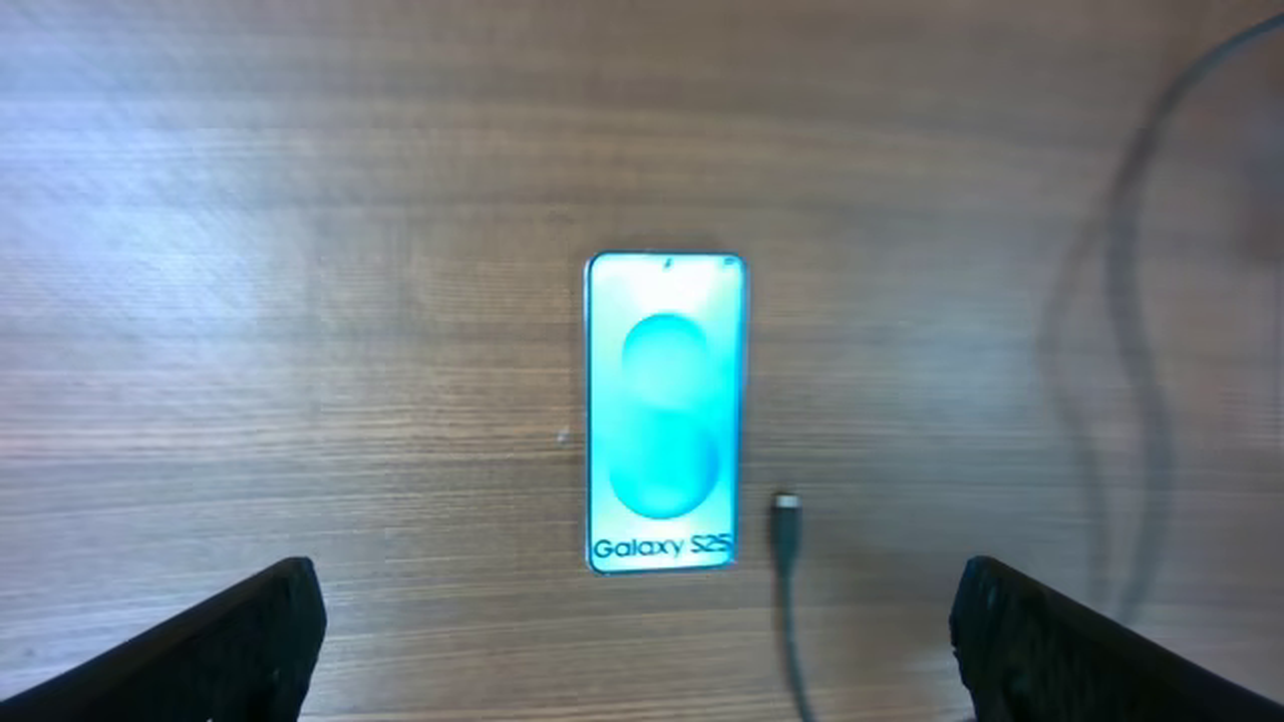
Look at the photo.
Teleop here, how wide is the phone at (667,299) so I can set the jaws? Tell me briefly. Probably around 6.8 centimeters.
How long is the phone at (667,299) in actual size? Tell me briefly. Somewhere around 14.5 centimeters.
